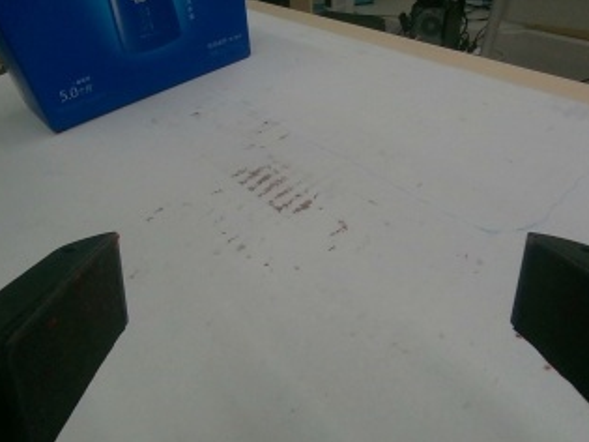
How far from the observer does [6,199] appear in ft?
1.211

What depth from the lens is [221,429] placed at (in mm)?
214

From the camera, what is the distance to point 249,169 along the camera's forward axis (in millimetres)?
367

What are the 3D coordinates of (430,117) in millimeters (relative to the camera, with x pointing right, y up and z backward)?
(134, 102, -404)

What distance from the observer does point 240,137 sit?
1.329 feet

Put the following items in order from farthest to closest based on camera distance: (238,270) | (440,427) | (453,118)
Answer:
(453,118), (238,270), (440,427)

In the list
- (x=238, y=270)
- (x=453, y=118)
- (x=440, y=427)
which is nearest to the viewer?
(x=440, y=427)

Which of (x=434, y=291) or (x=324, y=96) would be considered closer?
(x=434, y=291)

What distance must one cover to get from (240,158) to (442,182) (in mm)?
178

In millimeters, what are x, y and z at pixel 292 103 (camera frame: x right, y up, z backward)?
(-2, 128, -447)

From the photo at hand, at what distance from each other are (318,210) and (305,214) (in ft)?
0.036

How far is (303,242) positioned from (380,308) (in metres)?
0.074

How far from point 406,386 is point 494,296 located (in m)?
0.081

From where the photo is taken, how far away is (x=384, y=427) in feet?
0.680

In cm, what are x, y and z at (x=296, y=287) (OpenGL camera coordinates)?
(0.1, -4.5, -27.3)

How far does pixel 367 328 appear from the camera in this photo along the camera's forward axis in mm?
248

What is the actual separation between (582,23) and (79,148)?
159.0 centimetres

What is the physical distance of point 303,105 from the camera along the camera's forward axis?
0.440m

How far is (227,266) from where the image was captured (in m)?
0.292

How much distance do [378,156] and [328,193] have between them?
0.067m

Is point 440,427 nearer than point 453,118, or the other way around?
point 440,427

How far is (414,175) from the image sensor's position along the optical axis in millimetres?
345
